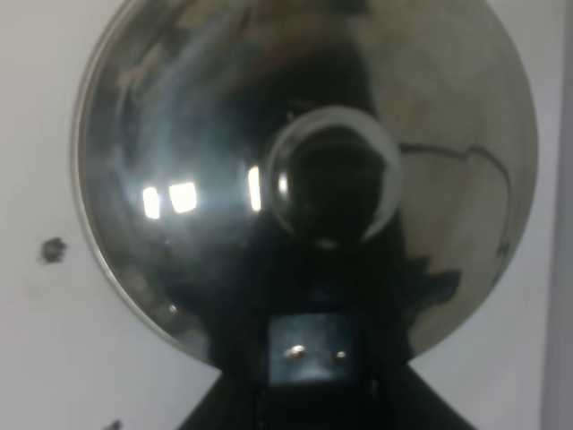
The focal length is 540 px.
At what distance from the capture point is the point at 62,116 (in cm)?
19.0

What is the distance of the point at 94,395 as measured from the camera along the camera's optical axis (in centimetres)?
22.6

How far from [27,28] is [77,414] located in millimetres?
149

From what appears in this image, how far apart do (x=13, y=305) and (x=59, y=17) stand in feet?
0.337

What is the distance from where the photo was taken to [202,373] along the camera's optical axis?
0.811 feet

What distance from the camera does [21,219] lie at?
0.635ft

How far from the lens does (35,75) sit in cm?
18.3

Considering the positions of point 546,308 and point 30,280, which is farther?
point 546,308

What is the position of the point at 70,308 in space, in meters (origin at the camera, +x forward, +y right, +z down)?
(0.211, -0.084, 0.035)

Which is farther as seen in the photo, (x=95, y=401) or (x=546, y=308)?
(x=546, y=308)

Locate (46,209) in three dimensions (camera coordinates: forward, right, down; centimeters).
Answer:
(19.6, -8.7, -0.3)

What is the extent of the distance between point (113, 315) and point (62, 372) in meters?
0.029

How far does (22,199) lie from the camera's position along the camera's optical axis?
0.630 ft

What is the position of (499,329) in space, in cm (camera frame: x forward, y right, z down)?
(34.0, 13.0, 7.0)

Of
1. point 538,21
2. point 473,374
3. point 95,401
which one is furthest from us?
point 473,374

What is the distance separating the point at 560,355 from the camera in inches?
15.21

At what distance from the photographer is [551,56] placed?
0.294m

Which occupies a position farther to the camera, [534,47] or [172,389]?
[534,47]

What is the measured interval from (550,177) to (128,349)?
25.1 cm

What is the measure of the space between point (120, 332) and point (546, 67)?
252 millimetres

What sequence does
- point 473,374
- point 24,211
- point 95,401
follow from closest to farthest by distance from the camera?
point 24,211
point 95,401
point 473,374

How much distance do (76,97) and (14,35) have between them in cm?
2.6

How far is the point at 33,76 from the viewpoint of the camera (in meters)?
0.183
